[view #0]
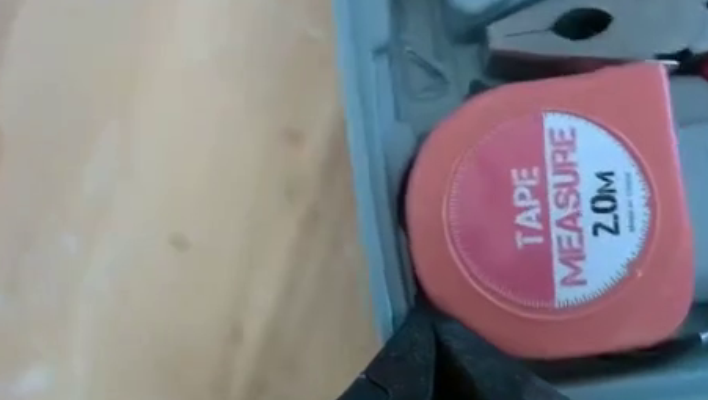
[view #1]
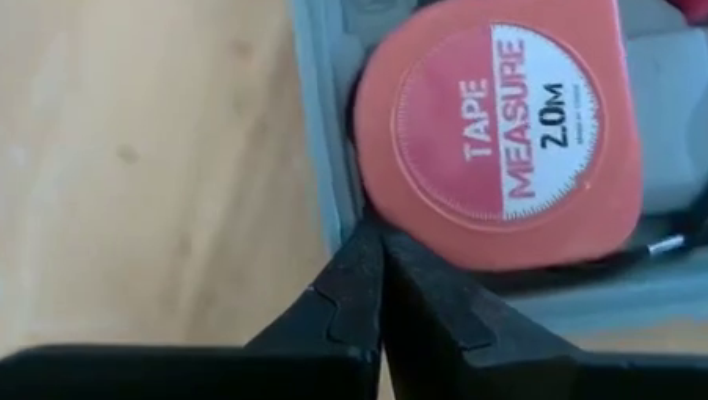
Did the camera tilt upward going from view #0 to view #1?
no
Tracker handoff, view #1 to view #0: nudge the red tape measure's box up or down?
down
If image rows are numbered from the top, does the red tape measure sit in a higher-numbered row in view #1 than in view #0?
no
